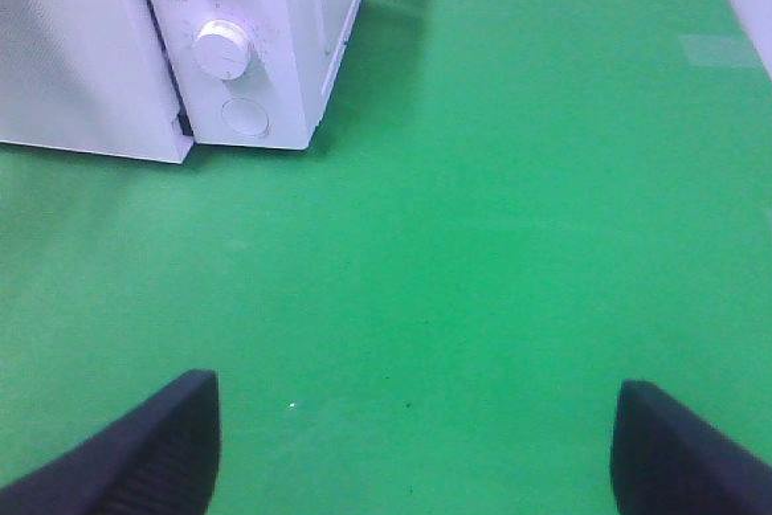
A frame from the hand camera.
The gripper must shift which way to line up with the round button near (221, 44), left or right?
Left, I think.
In the gripper frame, how far must I translate up or down so I'm aligned with the round button near (221, 44)? [inches]
Roughly 1.6 inches up.
how far forward along the gripper's axis is the round button near (221, 44) relative to the finger tips
[inches]
About 14.3 inches along the axis.
